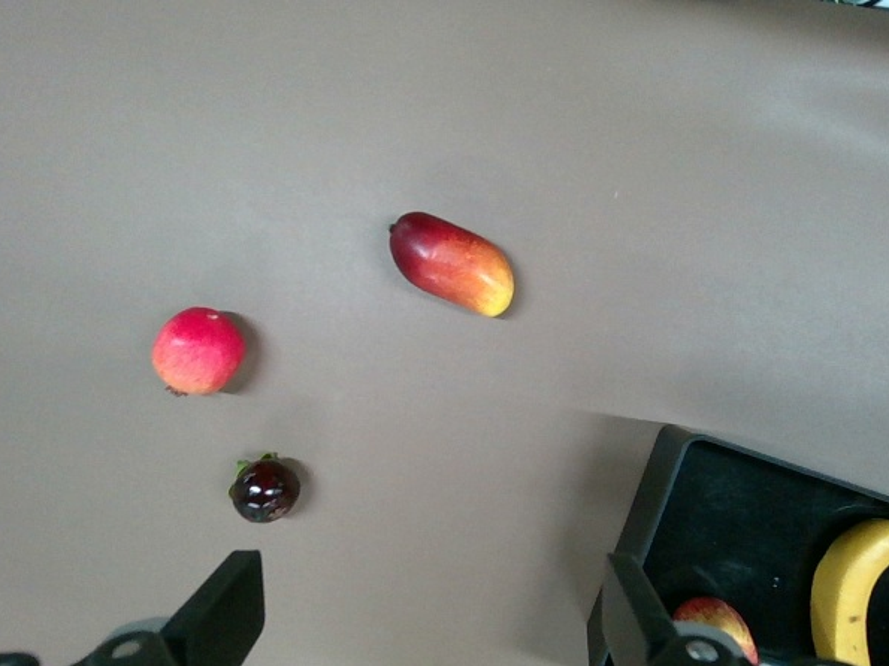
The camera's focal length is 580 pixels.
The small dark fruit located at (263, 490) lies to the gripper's left.
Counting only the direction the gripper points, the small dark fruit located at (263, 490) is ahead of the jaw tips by 0.361 meters.
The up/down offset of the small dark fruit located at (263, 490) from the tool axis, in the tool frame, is 0.086 meters down.
